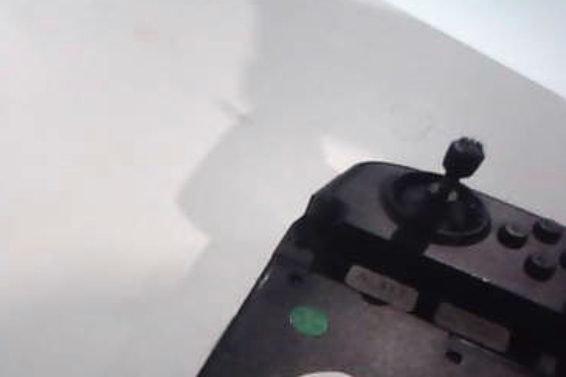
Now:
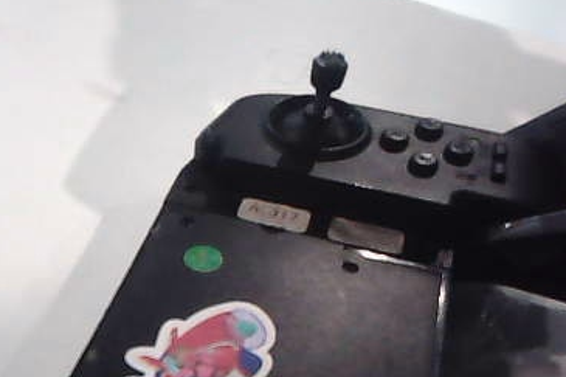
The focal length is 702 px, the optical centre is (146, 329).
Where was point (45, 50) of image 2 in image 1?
[180, 58]
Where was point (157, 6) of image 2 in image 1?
[294, 37]
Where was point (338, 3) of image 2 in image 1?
[470, 72]
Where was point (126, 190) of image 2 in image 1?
[236, 217]
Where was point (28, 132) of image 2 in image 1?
[152, 138]
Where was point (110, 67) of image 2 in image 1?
[240, 89]
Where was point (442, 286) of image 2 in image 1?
out of view
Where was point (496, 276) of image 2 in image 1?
out of view
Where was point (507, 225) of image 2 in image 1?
out of view
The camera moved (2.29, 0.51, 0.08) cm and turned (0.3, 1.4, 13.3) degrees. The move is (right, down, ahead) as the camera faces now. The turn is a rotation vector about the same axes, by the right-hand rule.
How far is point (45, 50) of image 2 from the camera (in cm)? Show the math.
Match in image 1: (180, 58)
Lens distortion: small
Corrected for the turn = (180, 58) rotated by (-0.3, -1.4, -13.3) degrees = (100, 64)
Disparity in x = 100 - 45 = 55 px
Pixels from centre = 100 - 146 = -46 px
Depth = (focal length · move right - pixels from centre · move ahead) / disparity = (702 · 2.29 - (-46) · 0.08) / 55 = (1607.58 - (-3.68)) / 55 = 1611.26 / 55 = 29.3 cm
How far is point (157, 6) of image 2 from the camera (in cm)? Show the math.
Match in image 1: (294, 37)
Lens distortion: small
Corrected for the turn = (294, 37) rotated by (-0.3, -1.4, -13.3) degrees = (206, 18)
Disparity in x = 206 - 157 = 49 px
Pixels from centre = 206 - 146 = 60 px
Depth = (focal length · move right - pixels from centre · move ahead) / disparity = (702 · 2.29 - 60 · 0.08) / 49 = (1607.58 - 4.8) / 49 = 1602.78 / 49 = 32.7 cm
